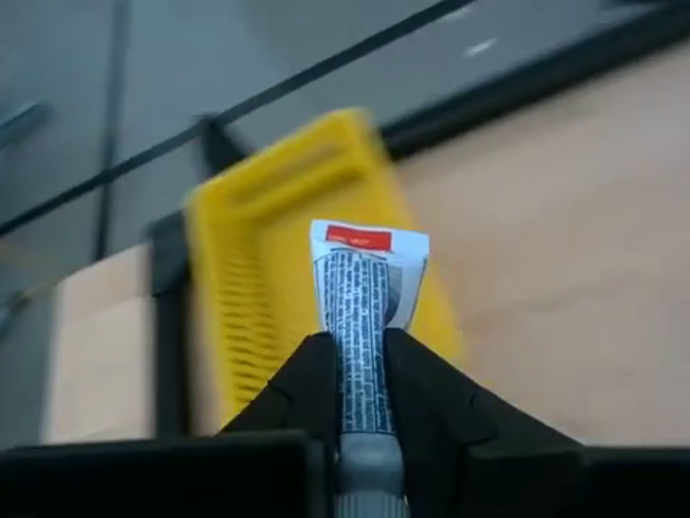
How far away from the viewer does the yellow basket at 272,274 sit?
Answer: 289 mm
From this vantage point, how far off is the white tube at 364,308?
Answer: 100 mm
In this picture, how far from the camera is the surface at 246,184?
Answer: 271 mm
